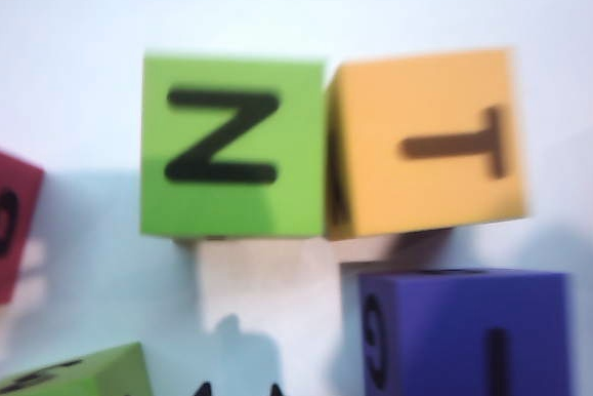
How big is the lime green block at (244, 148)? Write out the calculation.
Actual span ≈ 5.0 cm
Edge pixels: (143, 146), (325, 150)
Span in the image = √((325 − 143)² + (150 − 146)²) = 182 px
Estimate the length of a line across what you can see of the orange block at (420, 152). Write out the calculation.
Actual span ≈ 4.8 cm
Edge pixels: (412, 58), (427, 227)
Span in the image = √((427 − 412)² + (227 − 58)²) = 170 px
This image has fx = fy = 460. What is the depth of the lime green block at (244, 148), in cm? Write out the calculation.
Distance from the camera = focal length × actual span / span in the image = 460 × 5.0 / 182 = 12.6 cm
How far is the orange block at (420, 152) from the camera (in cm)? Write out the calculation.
Distance from the camera = focal length × actual span / span in the image = 460 × 4.8 / 170 = 13.0 cm
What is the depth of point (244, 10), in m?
0.181
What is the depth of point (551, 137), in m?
0.187
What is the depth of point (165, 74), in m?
0.127
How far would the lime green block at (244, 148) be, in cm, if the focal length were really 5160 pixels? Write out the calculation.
Distance from the camera = focal length × actual span / span in the image = 5160 × 5.0 / 182 = 141.8 cm
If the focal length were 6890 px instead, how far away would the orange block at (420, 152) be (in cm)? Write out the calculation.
Distance from the camera = focal length × actual span / span in the image = 6890 × 4.8 / 170 = 194.5 cm
